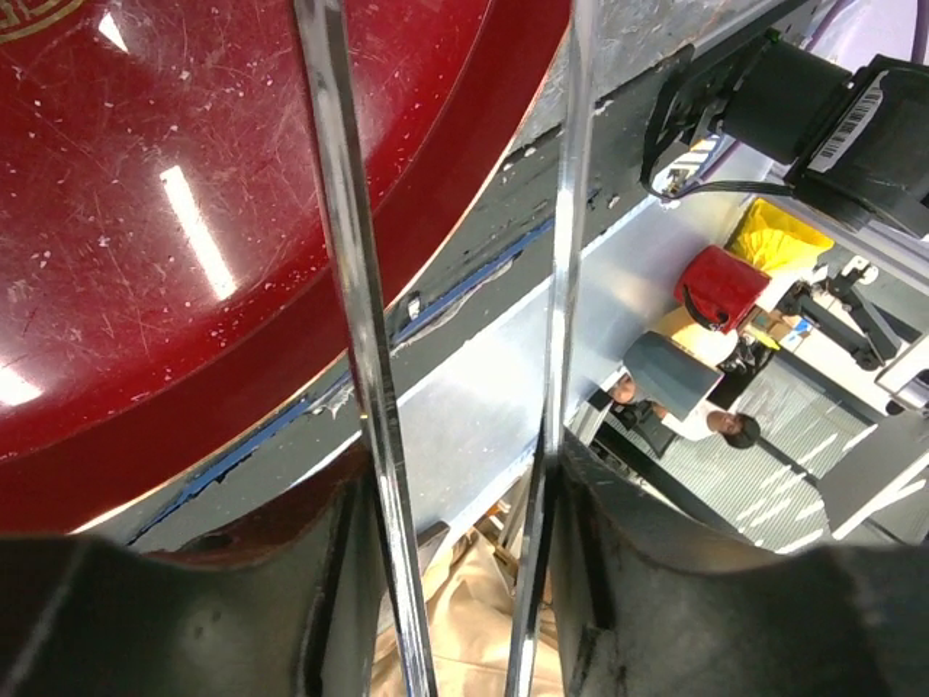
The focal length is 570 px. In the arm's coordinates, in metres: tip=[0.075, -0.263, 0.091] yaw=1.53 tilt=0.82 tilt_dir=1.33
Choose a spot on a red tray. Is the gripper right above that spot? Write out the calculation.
Red tray: pixel (169, 305)
Going straight down, the gripper lands at: (279, 260)
Offset right in the picture ~ -0.034 m
Offset up in the picture ~ 0.010 m (measured parallel to the ground, though from here the point appears below the landing spot)
Picture right, in the arm's axes = (cos(yaw), sin(yaw)) = (cos(1.53), sin(1.53)) = (0.041, 0.999)
Picture up, in the arm's axes = (-sin(yaw), cos(yaw)) = (-0.999, 0.041)
Move = offset right * picture right + offset up * picture up = -0.034 * (0.041, 0.999) + 0.010 * (-0.999, 0.041) = (-0.011, -0.034) m
New position = tip + move = (0.075, -0.263) + (-0.011, -0.034) = (0.064, -0.297) m
Length of the move = sqrt((-0.011)**2 + (-0.034)**2) = 0.036 m
Lined up (within 0.02 m)? 0.036 >= 0.02, so no
